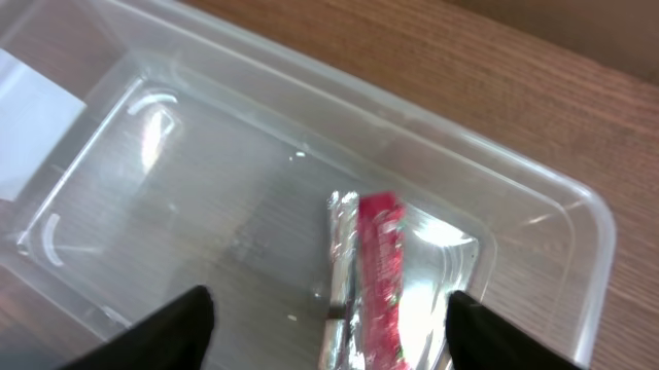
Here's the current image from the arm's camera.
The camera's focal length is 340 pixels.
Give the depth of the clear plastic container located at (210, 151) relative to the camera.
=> 25.7 cm
